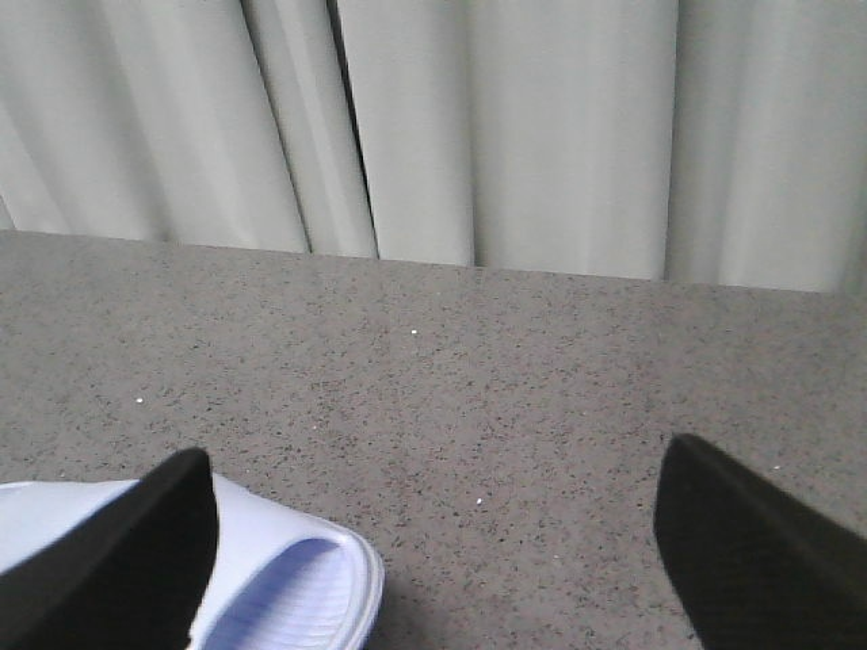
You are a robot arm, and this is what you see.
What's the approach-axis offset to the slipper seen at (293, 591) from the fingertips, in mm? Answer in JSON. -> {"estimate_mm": 116}
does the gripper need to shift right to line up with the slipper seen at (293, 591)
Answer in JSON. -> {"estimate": false}
